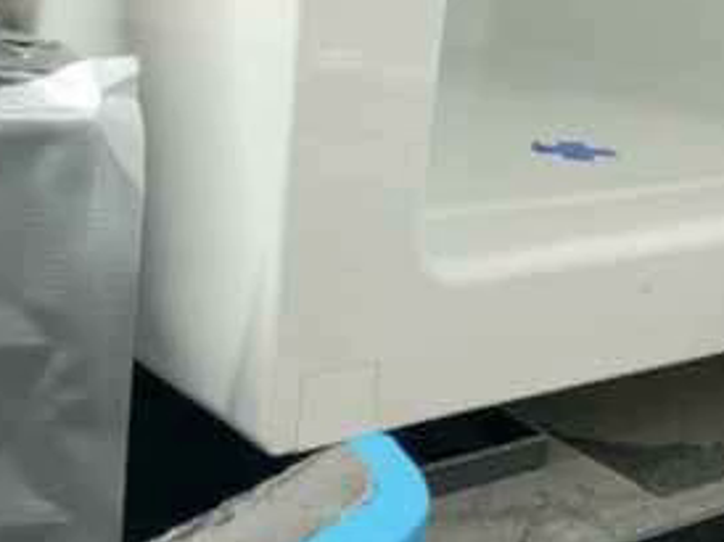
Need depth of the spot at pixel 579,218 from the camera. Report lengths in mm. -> About 283 mm from the camera.
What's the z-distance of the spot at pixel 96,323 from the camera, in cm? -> About 19.7 cm from the camera.
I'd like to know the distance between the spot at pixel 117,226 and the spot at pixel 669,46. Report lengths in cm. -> Somewhere around 32.8 cm.
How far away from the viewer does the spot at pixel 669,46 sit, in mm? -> It's about 468 mm away.
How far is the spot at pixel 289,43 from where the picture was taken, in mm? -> It's roughly 201 mm from the lens.
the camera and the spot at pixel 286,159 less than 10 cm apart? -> no
